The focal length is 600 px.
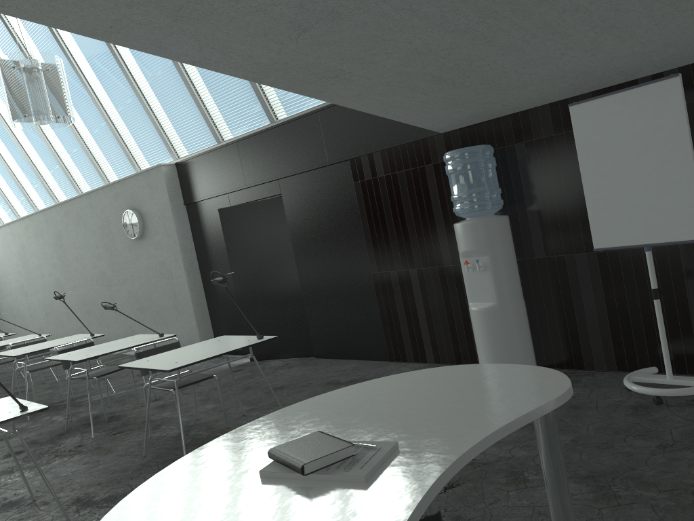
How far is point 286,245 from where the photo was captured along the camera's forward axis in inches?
260

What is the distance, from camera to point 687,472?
8.95 feet

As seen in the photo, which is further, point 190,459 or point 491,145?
point 491,145

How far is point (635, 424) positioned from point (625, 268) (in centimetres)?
122

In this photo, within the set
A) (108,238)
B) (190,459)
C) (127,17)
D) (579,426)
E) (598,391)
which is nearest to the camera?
(190,459)

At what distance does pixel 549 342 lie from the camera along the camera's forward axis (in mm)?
4657

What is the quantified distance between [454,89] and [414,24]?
103 cm

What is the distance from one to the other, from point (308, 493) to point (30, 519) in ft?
9.32

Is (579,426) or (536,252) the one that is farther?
(536,252)

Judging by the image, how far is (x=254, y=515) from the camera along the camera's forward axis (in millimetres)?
1329

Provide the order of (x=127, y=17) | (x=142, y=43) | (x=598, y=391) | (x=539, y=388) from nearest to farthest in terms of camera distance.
(x=539, y=388) < (x=127, y=17) < (x=142, y=43) < (x=598, y=391)

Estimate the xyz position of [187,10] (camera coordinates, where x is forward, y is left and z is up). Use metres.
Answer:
(2.71, 0.72, 1.13)

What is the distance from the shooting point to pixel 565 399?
1798 millimetres

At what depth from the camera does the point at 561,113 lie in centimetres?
430

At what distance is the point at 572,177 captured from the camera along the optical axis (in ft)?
14.1

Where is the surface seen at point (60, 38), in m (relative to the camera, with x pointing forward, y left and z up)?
(7.84, 3.74, 2.90)

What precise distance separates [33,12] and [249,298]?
4.52 meters

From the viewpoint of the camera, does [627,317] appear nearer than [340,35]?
No

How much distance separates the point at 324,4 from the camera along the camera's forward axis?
8.96ft

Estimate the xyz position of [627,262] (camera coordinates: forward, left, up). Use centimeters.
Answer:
(415, -193, -2)

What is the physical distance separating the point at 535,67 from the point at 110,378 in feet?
20.2

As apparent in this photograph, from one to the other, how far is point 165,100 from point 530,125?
464cm

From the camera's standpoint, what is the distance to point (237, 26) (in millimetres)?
2889
